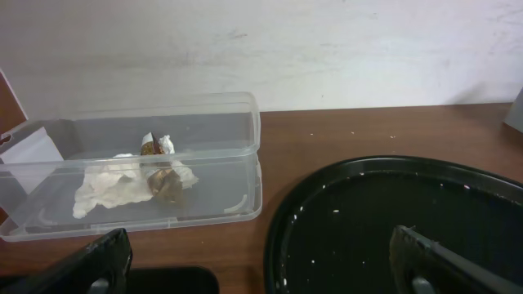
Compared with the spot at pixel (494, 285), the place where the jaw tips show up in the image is higher.
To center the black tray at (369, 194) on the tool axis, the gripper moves 0.146m right and 0.144m down.
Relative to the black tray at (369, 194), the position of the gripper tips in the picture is lower.
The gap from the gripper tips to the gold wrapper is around 0.259m.
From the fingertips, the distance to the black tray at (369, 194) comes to 0.304m.
